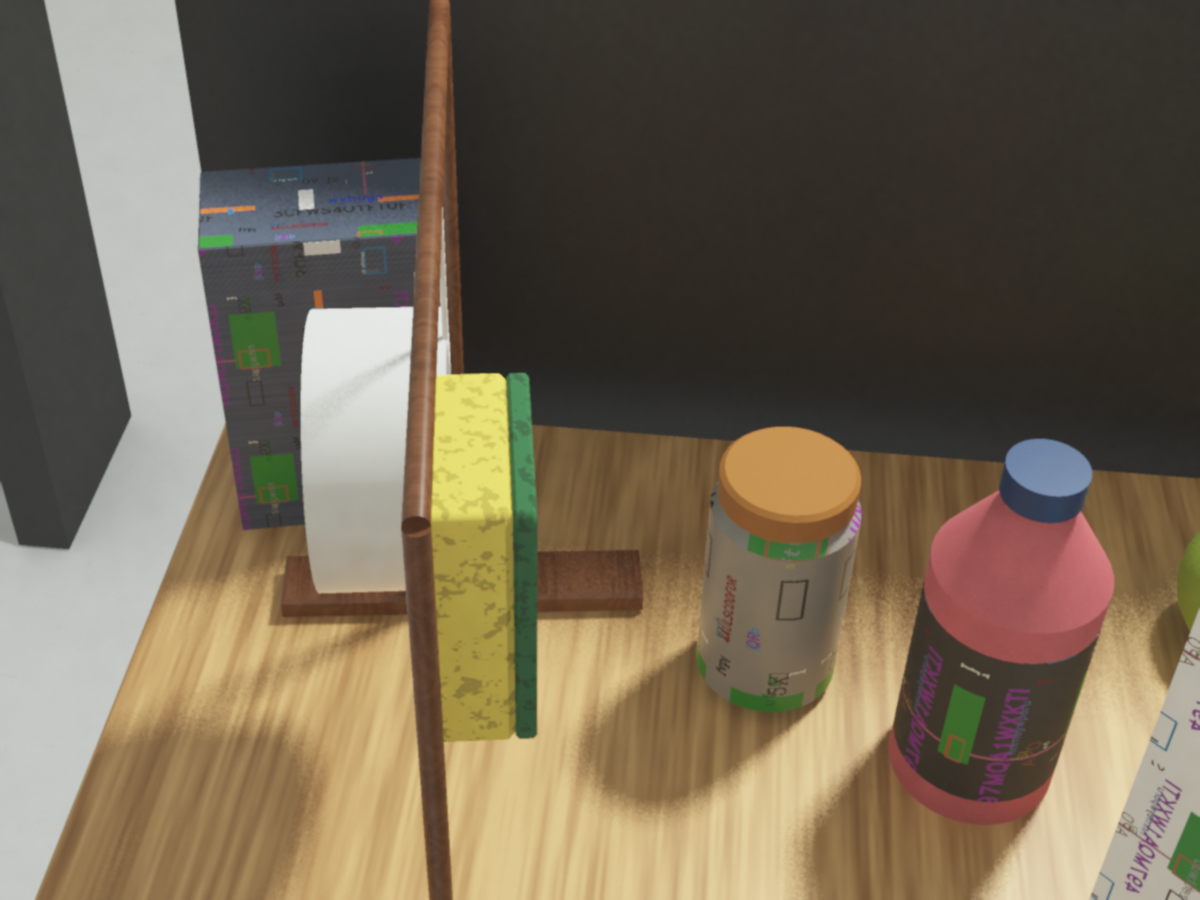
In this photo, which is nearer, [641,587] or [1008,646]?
[1008,646]

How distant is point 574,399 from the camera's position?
88.3 cm

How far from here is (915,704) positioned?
661 mm

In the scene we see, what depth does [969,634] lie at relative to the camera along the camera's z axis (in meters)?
0.614

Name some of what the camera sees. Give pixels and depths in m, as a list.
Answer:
- bottle (1002,642): 0.608 m
- sponge (485,556): 0.420 m

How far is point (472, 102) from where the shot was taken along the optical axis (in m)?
0.772

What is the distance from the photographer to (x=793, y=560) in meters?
0.650

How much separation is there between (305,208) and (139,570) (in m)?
1.262

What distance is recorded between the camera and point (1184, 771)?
1.223 feet

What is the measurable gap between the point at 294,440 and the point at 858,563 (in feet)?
0.869

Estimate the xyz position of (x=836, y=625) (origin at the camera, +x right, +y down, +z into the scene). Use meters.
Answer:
(0.097, 0.072, 0.693)

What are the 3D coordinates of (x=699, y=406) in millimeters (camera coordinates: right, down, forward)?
(52, -23, 878)

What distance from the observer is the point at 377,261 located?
70.3 centimetres

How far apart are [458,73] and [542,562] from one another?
0.224 meters

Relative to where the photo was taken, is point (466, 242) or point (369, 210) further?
point (466, 242)

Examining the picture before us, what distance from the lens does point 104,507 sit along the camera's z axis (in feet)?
6.426

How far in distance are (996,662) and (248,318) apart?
0.335 meters

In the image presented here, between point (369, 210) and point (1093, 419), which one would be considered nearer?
point (369, 210)
